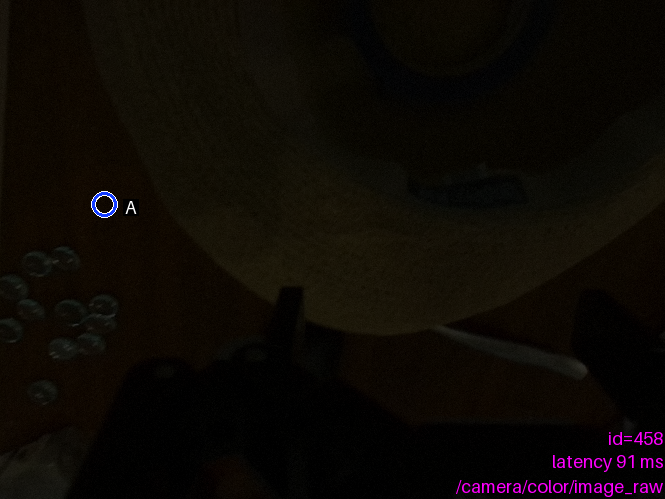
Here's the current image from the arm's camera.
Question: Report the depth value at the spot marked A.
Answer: 13in

